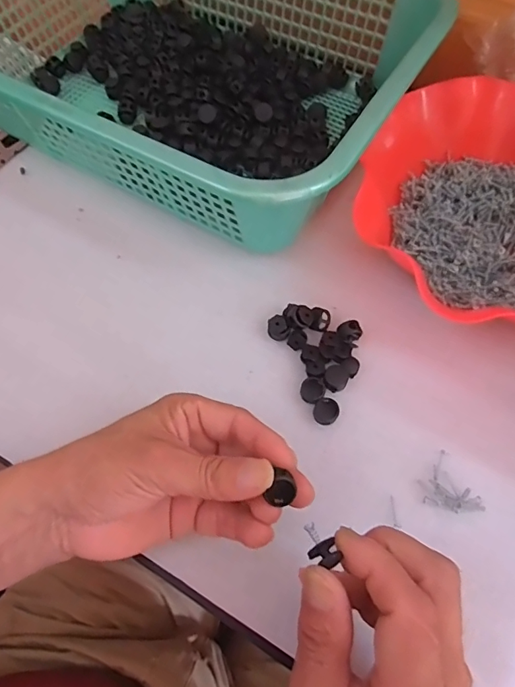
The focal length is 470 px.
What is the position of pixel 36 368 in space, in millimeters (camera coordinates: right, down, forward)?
(-172, 20, 364)

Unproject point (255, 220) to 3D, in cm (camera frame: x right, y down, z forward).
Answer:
(-0.1, -8.6, 32.7)

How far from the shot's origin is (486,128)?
15.24 inches

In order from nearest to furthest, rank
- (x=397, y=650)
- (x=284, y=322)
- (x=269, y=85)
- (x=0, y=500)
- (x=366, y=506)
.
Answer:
1. (x=397, y=650)
2. (x=0, y=500)
3. (x=366, y=506)
4. (x=284, y=322)
5. (x=269, y=85)

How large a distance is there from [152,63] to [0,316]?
287 mm

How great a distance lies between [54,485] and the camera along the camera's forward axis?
0.237 meters

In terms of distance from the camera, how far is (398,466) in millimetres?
305

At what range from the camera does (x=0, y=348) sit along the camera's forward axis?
37.0 cm

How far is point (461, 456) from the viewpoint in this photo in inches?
12.09

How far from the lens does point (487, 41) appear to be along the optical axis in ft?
1.286

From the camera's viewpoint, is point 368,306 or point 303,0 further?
point 303,0

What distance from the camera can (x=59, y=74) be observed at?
47.4 centimetres

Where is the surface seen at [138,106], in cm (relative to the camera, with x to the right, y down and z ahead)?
(-11.0, -22.1, 43.4)

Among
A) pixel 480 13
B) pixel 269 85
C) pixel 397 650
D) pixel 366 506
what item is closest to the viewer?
pixel 397 650

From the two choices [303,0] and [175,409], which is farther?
[303,0]

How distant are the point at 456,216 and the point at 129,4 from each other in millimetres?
428

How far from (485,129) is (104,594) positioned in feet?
1.661

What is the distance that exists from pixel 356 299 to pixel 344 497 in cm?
15.4

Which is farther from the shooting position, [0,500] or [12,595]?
[12,595]

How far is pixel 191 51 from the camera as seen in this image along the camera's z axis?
0.460 m

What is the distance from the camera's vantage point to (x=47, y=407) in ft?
1.161

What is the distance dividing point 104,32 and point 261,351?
0.405m

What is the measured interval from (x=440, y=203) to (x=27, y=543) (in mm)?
367
